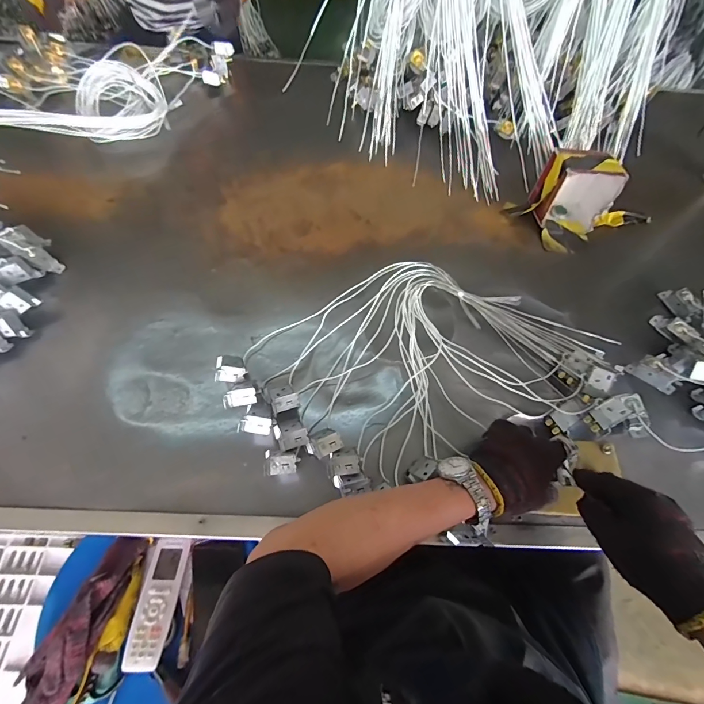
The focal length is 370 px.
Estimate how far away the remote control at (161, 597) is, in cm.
54.5
